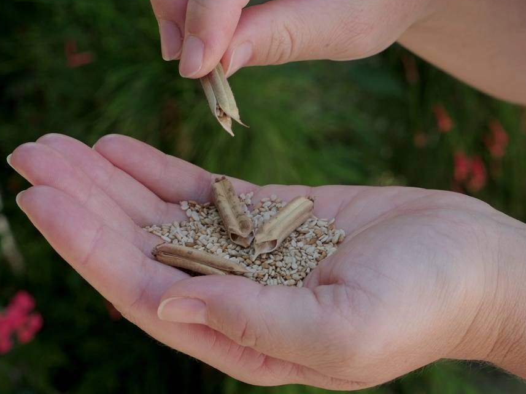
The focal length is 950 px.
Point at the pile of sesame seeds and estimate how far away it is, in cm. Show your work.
Location: (266, 263)
Edges: (145, 227), (332, 253)
Size in pixels = √((332 - 145)² + (253 - 227)²) = 189 px
Actual size ≈ 6.2 cm
Distance = focal length · actual size / size in pixels = 950 · 6.2 / 189 = 31.2 cm
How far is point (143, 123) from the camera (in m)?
0.438
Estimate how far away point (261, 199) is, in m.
0.337
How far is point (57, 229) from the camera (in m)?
0.256
